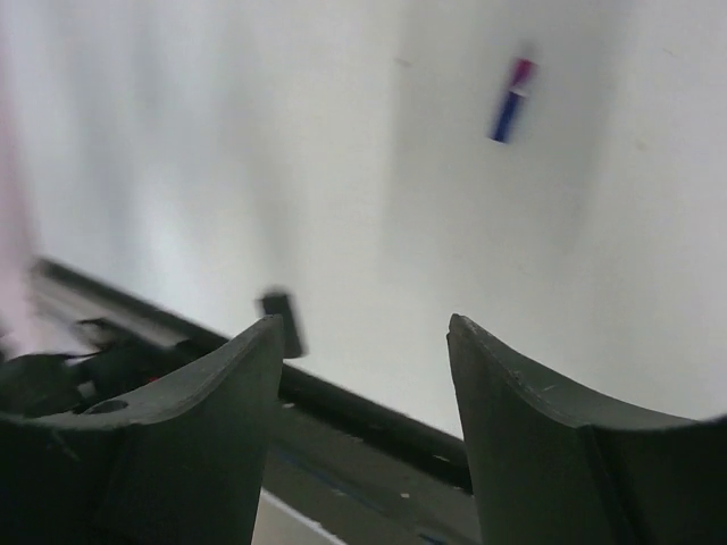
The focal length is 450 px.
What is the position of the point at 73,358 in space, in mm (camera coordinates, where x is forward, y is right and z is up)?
(474, -318, -89)

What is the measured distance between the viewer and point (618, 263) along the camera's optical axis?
9.21 inches

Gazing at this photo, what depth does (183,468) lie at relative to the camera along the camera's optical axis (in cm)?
7.4

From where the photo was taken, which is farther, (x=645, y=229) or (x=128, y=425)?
(x=645, y=229)

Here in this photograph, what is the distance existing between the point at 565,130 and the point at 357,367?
0.738 feet

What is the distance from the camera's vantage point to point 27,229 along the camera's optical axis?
0.66m

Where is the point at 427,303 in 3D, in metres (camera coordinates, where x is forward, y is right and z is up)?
(0.306, 0.041, -0.019)

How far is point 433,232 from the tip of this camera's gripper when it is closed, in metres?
0.15

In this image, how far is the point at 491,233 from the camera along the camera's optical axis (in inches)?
10.59

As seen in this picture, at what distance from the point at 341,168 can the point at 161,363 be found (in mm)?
338

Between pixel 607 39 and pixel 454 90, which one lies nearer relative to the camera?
pixel 607 39

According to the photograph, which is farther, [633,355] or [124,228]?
[124,228]

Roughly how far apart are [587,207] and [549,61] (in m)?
0.08

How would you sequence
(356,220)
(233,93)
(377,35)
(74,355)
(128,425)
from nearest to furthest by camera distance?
(128,425) < (377,35) < (356,220) < (233,93) < (74,355)

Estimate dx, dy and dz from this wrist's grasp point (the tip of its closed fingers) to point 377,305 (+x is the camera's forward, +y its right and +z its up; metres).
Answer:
(0.181, 0.008, -0.006)

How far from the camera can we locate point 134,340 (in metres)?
0.53

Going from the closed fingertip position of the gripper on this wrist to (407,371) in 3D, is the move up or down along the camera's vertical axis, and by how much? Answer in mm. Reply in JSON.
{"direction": "down", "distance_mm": 55}

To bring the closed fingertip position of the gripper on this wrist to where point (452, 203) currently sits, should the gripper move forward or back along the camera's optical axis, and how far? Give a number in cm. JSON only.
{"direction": "forward", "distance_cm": 12.9}

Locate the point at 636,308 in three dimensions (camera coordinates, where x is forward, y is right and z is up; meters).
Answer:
(0.234, 0.143, -0.017)

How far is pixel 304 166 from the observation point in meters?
0.34

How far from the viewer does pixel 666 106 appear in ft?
0.68

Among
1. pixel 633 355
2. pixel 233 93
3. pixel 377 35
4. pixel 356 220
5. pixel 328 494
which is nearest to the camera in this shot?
pixel 633 355

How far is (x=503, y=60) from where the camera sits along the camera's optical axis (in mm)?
241

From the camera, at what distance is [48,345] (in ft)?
2.36

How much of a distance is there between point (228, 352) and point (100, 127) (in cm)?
48.2

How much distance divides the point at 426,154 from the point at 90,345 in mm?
553

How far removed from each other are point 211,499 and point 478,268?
0.22m
